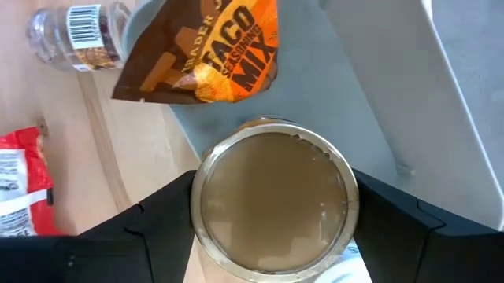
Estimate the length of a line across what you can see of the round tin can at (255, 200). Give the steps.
Actual span ≈ 5.8 cm
Opposite edges: (190, 200), (358, 200)
Span in the image = 358 - 190 = 168 px
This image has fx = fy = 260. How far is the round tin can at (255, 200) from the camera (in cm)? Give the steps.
Depth = focal length × actual span / span in the image = 260 × 5.8 / 168 = 9.0 cm
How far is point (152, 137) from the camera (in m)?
0.201
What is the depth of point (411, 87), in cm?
15.2
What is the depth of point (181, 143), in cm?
20.3
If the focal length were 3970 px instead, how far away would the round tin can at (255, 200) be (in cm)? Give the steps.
Depth = focal length × actual span / span in the image = 3970 × 5.8 / 168 = 137.1 cm
